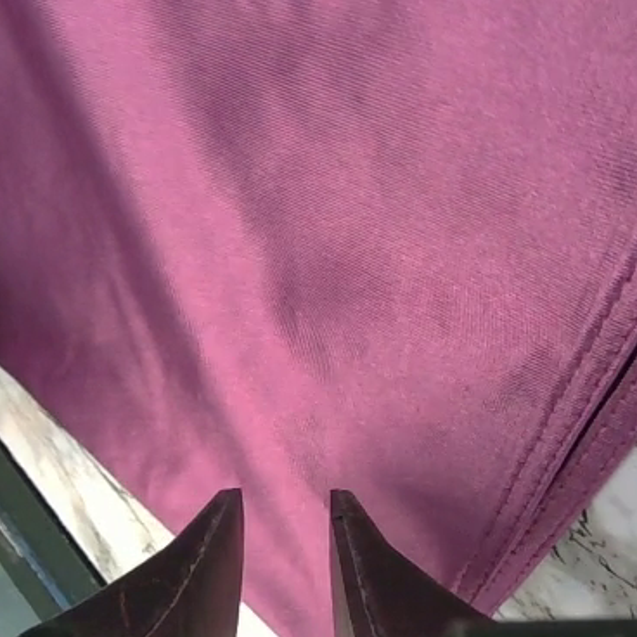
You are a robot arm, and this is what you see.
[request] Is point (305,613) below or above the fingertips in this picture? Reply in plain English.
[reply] Point (305,613) appears below the fingertips in the picture.
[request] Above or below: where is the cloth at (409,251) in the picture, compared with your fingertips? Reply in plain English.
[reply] In the picture, the cloth at (409,251) is above the fingertips.
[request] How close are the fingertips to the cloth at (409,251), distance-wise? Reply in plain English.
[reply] Measured from the fingertips, the cloth at (409,251) is 2.4 inches away.
